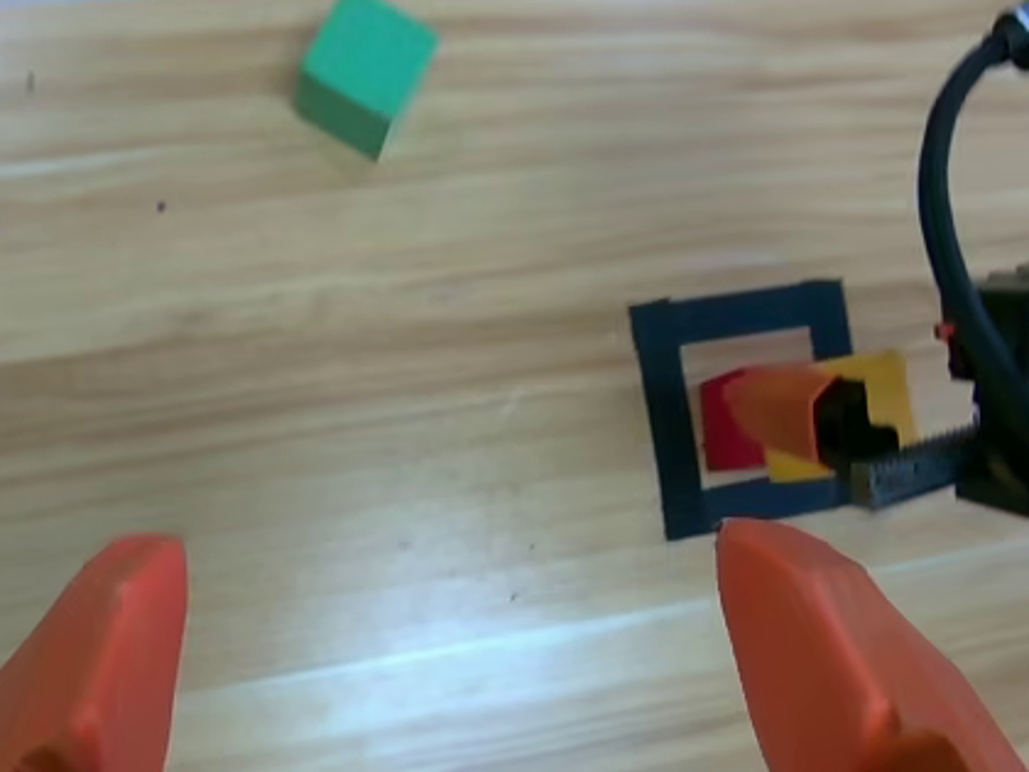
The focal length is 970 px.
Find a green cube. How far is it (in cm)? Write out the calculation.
Position in the image: (366, 62)
Edge pixels: (329, 132), (396, 9)
Span in pixels = √((396 - 329)² + (132 - 9)²) = 140 px
Physical span ≈ 5.2 cm
Distance from the camera = focal length · physical span / span in pixels = 970 · 5.2 / 140 = 36.0 cm
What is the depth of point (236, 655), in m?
0.387
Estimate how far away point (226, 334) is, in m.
0.391
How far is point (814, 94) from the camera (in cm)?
43.2
